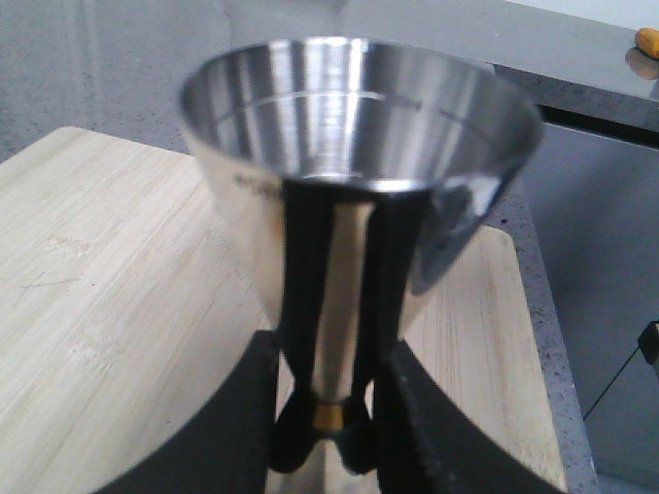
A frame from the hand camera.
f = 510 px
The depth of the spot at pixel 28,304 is 21.0 centimetres.
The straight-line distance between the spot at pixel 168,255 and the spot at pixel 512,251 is 19.6 centimetres.
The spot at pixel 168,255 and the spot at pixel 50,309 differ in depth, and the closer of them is the spot at pixel 50,309.
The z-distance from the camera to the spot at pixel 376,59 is 11.3 centimetres.
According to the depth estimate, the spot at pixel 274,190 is 6.4 centimetres from the camera.
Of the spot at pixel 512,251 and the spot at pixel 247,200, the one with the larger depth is the spot at pixel 512,251.
